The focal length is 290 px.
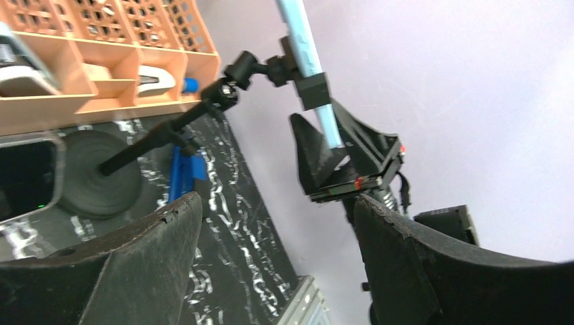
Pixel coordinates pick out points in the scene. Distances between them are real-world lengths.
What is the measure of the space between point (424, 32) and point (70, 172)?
20.66 inches

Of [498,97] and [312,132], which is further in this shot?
[498,97]

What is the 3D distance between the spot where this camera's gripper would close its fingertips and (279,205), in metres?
0.493

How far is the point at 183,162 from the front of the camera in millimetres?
452

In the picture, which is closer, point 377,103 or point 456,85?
point 456,85

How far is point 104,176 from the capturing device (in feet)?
1.152

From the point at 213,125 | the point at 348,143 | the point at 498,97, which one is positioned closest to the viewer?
the point at 348,143

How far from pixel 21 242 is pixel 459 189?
1.929 feet

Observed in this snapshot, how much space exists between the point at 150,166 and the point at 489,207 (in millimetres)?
537

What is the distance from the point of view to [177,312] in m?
0.116

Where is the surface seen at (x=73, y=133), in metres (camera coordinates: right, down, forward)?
(-0.250, -0.039, 0.347)

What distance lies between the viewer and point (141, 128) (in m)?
0.436

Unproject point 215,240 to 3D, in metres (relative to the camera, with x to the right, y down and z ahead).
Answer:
(-0.110, 0.124, 0.485)

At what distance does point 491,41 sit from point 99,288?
1.754ft

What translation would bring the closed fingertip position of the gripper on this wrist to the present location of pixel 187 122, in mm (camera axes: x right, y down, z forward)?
(-89, -60, 135)

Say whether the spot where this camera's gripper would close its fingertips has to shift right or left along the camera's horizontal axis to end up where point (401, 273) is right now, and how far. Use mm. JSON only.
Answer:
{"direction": "right", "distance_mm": 40}

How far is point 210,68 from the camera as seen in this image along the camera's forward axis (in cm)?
51.4

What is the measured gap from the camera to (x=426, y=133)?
486 mm

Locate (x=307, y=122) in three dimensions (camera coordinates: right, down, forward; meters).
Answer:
(0.026, -0.043, 0.294)

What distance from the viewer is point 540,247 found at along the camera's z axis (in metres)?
0.454

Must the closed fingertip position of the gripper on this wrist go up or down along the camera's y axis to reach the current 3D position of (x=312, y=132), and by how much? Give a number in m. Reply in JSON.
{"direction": "up", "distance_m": 0.051}

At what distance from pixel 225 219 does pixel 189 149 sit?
0.794ft

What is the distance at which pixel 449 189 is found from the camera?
49.2 cm

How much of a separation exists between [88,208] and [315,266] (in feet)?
1.557

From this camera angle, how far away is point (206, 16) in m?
0.629

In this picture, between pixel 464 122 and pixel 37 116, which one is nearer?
pixel 37 116

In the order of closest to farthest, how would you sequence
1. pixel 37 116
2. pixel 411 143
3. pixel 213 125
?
pixel 37 116 → pixel 411 143 → pixel 213 125
